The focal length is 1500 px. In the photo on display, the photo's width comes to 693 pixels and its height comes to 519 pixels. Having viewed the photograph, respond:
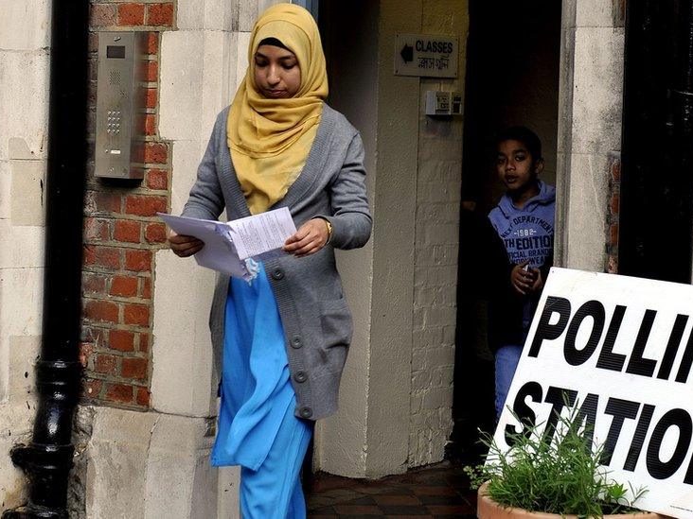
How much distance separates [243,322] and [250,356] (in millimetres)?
130

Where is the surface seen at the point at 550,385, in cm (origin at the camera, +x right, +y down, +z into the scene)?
(59, 36, 430)

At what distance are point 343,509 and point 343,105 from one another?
1862mm

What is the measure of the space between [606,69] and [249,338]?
1.50 meters

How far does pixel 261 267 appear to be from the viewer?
4.70m

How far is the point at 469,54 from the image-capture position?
9470mm

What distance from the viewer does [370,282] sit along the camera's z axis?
22.9ft

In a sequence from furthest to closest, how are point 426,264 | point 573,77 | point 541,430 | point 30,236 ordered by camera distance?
point 426,264
point 30,236
point 573,77
point 541,430

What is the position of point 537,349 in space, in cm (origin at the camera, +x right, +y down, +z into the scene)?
(56, 26, 435)

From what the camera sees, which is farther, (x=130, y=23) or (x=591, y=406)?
(x=130, y=23)

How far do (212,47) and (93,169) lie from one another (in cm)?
78

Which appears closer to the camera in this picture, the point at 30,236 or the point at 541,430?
the point at 541,430

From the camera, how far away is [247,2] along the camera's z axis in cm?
562

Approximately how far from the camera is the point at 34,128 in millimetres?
6036

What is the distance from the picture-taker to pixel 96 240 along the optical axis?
19.8 ft

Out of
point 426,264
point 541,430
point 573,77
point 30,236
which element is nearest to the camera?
point 541,430

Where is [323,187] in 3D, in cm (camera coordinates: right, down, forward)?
(-7, -22, 468)

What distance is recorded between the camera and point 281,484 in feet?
15.2

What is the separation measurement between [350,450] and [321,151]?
2.71 m

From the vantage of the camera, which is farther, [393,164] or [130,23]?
[393,164]

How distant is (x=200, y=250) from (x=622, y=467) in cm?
144

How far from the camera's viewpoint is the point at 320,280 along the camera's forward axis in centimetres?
473

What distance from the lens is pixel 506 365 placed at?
20.5 ft
